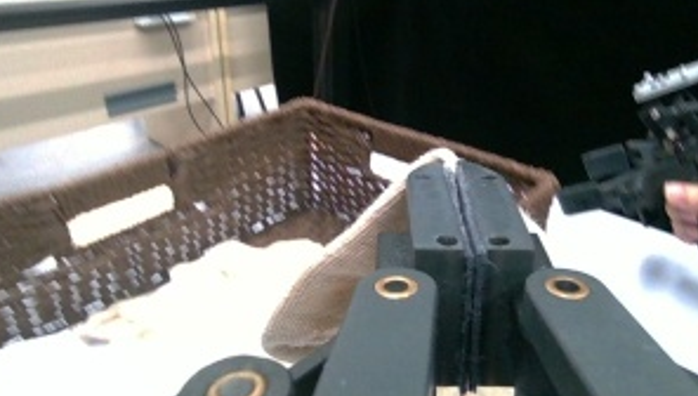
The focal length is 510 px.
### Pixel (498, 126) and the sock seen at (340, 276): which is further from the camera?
Farther: pixel (498, 126)

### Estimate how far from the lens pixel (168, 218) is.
Maybe 42.9 centimeters.

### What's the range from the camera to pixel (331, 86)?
168.4 centimeters, roughly.

